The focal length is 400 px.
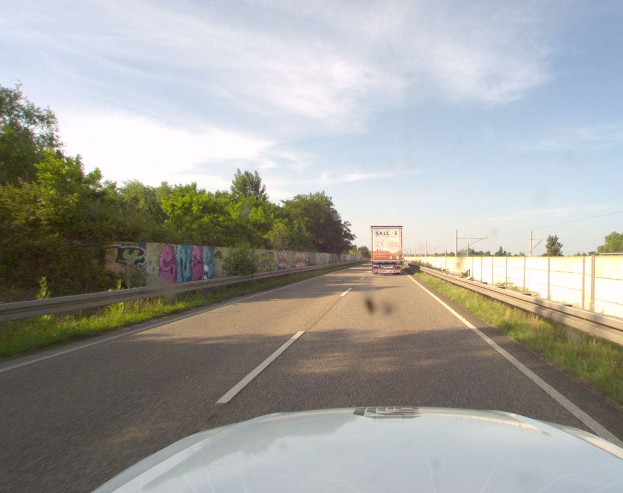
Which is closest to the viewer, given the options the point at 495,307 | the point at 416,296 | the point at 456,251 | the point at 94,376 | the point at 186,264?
the point at 94,376

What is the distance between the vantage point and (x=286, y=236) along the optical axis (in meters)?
37.6

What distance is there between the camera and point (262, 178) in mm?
68274

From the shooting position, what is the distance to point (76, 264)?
1429 cm

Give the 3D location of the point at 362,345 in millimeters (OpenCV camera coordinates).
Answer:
(938, 1709, 6888)

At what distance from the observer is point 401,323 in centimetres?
890

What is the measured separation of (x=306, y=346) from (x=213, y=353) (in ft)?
4.92

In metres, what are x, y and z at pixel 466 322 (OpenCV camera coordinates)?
(3.60, 1.73, 8.64)

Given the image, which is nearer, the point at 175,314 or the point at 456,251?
the point at 175,314

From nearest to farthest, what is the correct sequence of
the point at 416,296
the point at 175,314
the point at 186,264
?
1. the point at 175,314
2. the point at 416,296
3. the point at 186,264

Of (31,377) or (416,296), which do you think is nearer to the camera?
(31,377)

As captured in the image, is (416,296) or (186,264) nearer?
(416,296)

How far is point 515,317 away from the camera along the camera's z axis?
8524 millimetres

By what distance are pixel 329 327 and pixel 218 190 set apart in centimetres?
4070

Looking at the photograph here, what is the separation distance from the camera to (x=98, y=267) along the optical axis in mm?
14809

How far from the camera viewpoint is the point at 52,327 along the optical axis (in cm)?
905

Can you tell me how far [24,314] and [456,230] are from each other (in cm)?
6376

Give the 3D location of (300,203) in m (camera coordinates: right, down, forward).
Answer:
(-1.15, -6.32, 61.35)

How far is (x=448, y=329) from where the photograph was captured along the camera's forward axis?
796cm

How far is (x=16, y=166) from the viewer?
64.3ft

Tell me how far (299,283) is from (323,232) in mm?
35947

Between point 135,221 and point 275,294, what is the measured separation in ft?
19.2

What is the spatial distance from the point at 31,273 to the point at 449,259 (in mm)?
56444
